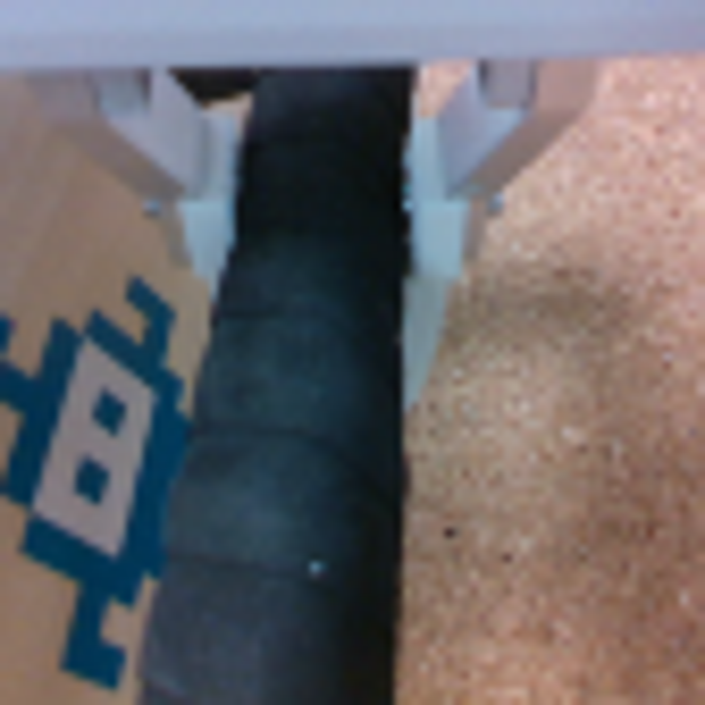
Can you tell how far pixel (247, 432) is from the camera? Give it in m. Roughly is fine. Use a full sentence.
In camera coordinates, pixel (247, 432) has a depth of 0.12 metres.
Of pixel (331, 222) and pixel (616, 272), which sits deeper in the scene? Use a full sentence.
Between pixel (331, 222) and pixel (616, 272), the greater distance from the camera belongs to pixel (616, 272).
distance camera pixel (331, 440)
Give it in m. Roughly is fine. Use a full sentence.
From the viewpoint of this photo, pixel (331, 440) is 0.12 metres away.
Report the depth value at pixel (37, 432). Give it in m. Roughly is fine. Use a full sentence.
Looking through the camera, pixel (37, 432) is about 0.13 metres away.
Identify the one closer to the camera: pixel (642, 507) or pixel (633, 180). Use a full sentence.
Comparing pixel (642, 507) with pixel (633, 180), the nearer to the camera is pixel (642, 507).
Estimate how far pixel (642, 507) lies from pixel (331, 222) in the physical scene. Give it in m. Roughly is fine. Use a full sentence.
The 3D distance between pixel (331, 222) and pixel (642, 507) comes to 0.13 metres.
Give an estimate of the distance between pixel (37, 432) and pixel (616, 272). Give it in m. Roughly is fine. Use a full sentence.
The distance from pixel (37, 432) to pixel (616, 272) is 0.19 metres.
